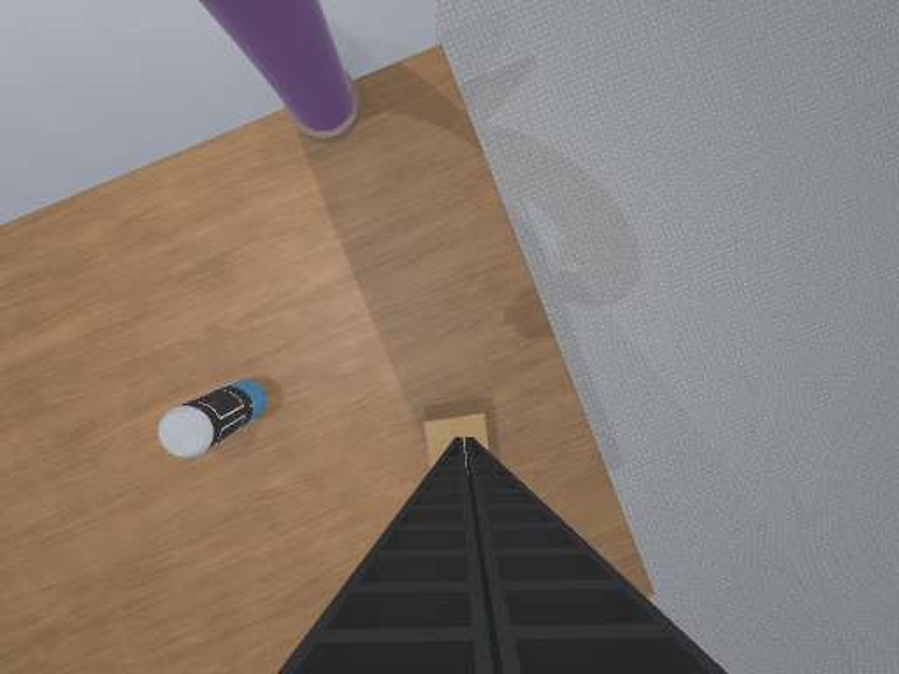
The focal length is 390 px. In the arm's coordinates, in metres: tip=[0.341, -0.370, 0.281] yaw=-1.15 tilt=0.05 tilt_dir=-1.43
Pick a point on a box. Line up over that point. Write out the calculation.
Box: pixel (452, 425)
Where the gripper would land: (440, 342)
Offset right in the image ≈ 0.011 m
Offset up in the image ≈ -0.091 m
Image right, in the arm's axes = (cos(yaw), sin(yaw)) = (cos(-1.15), sin(-1.15)) = (0.408, -0.913)
Image up, in the arm's axes = (-sin(yaw), cos(yaw)) = (0.913, 0.408)
Move = offset right × image right + offset up × image up = 0.011 × (0.408, -0.913) + (-0.091) × (0.913, 0.408) = (-0.079, -0.047) m
New position = tip + move = (0.341, -0.370) + (-0.079, -0.047) = (0.262, -0.417) m
Length of the move = √((-0.079)² + (-0.047)²) = 0.092 m
Lined up to begin with (within 0.02 m)? 0.092 ≥ 0.02, so no
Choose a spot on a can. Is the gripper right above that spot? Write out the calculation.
Can: pixel (209, 418)
Where the gripper would land: (440, 342)
Offset right in the image ≈ -0.233 m
Offset up in the image ≈ -0.056 m
Image right, in the arm's axes = (cos(yaw), sin(yaw)) = (cos(-1.15), sin(-1.15)) = (0.408, -0.913)
Image up, in the arm's axes = (-sin(yaw), cos(yaw)) = (0.913, 0.408)
Move = offset right × image right + offset up × image up = -0.233 × (0.408, -0.913) + (-0.056) × (0.913, 0.408) = (-0.146, 0.190) m
New position = tip + move = (0.341, -0.370) + (-0.146, 0.190) = (0.195, -0.180) m
Length of the move = √((-0.146)² + 0.190²) = 0.240 m
Lined up (within 0.02 m)? 0.240 ≥ 0.02, so no
